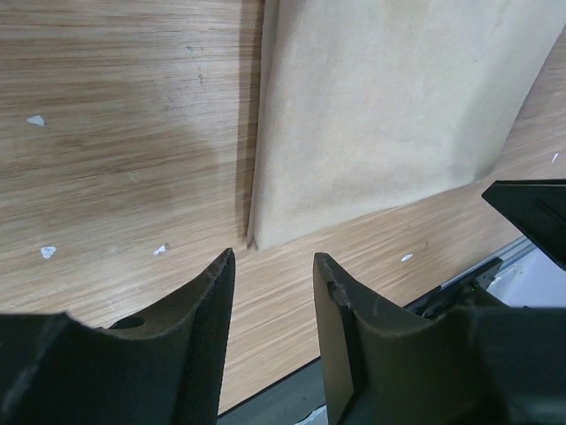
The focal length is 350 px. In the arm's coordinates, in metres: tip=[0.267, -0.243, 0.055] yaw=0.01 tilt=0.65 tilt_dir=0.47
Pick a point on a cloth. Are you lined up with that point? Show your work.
Cloth: at (392, 99)
Spot straight below the gripper: (227, 208)
Offset right in the image: about 0.109 m
Offset up in the image: about 0.040 m
Image right, in the arm's axes = (cos(yaw), sin(yaw)) = (cos(0.01), sin(0.01)) = (1.000, 0.010)
Image up, in the arm's axes = (-sin(yaw), cos(yaw)) = (-0.010, 1.000)
Move = offset right * image right + offset up * image up = 0.109 * (1.000, 0.010) + 0.040 * (-0.010, 1.000) = (0.109, 0.041) m
Goal = tip + move = (0.267, -0.243) + (0.109, 0.041) = (0.376, -0.202) m
Length of the move = sqrt(0.109^2 + 0.041^2) = 0.116 m
Lined up (within 0.02 m)? 0.116 >= 0.02, so no
